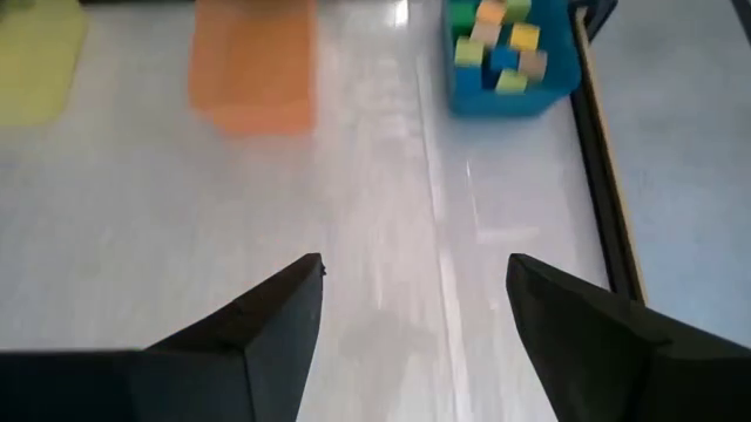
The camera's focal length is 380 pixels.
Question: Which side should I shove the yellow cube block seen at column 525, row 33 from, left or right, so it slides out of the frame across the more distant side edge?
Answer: right

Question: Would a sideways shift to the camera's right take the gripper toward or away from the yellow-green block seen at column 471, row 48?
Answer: toward

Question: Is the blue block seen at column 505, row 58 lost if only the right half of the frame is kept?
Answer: no

